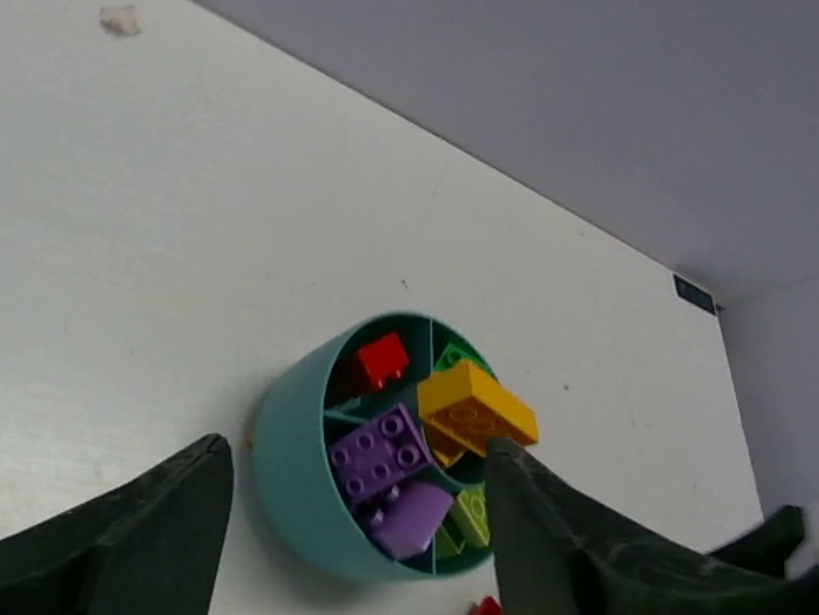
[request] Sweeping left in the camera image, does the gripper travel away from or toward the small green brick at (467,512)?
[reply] Away from
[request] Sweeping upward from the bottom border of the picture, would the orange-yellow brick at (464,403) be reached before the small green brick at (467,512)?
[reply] No
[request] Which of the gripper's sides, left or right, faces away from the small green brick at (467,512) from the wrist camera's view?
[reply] Left
